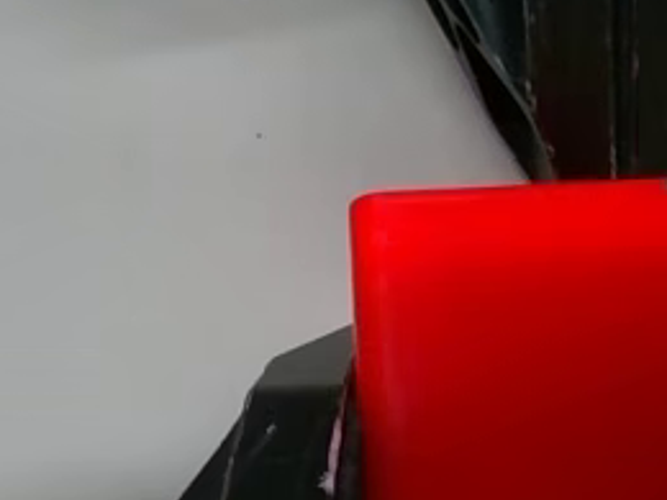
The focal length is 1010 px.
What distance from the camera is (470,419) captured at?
0.07m

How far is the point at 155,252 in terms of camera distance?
0.347 ft

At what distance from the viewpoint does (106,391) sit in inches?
4.00

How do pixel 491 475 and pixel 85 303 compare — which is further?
pixel 85 303

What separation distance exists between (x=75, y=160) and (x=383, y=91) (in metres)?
0.03

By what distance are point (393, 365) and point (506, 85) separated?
0.03 meters

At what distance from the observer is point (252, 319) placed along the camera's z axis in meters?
0.10

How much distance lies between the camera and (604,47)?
8.7 centimetres

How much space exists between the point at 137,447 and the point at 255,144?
0.03 m

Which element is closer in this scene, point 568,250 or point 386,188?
point 568,250

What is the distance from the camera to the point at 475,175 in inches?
4.13

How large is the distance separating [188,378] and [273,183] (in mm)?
22

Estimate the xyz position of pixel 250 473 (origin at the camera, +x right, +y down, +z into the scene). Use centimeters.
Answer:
(-0.6, 1.5, 6.8)

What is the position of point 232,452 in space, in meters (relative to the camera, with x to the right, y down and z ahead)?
(-0.007, 0.014, 0.071)

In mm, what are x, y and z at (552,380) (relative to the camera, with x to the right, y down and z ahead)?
(17, 10, 75)

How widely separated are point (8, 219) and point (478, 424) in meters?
0.06

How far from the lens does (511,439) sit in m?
0.07

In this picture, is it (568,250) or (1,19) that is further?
(1,19)

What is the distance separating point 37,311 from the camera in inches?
4.14

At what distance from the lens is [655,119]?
8.9 cm

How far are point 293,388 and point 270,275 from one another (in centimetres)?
2.8
